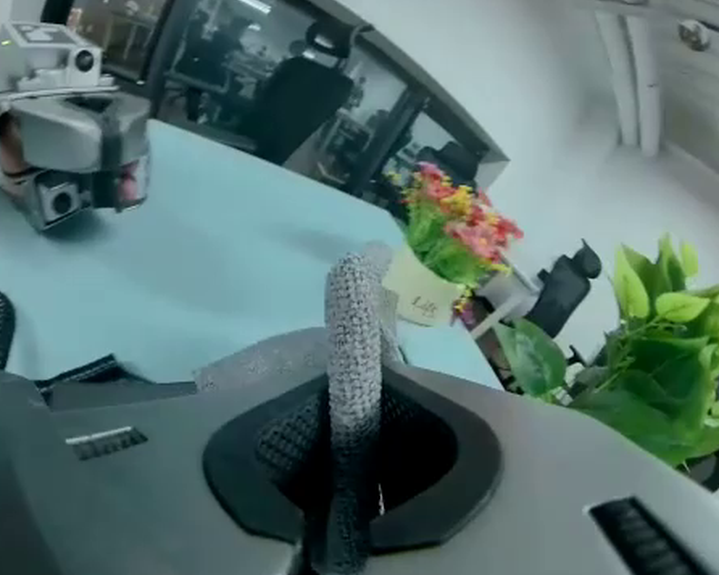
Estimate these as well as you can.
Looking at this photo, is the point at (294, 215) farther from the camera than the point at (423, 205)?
Yep.
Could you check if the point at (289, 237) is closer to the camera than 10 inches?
Nope.
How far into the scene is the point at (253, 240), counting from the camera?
About 11.8 inches.
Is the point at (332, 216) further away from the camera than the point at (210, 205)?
Yep.
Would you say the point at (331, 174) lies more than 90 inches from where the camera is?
Nope.
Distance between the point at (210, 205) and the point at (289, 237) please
About 4.8 inches.
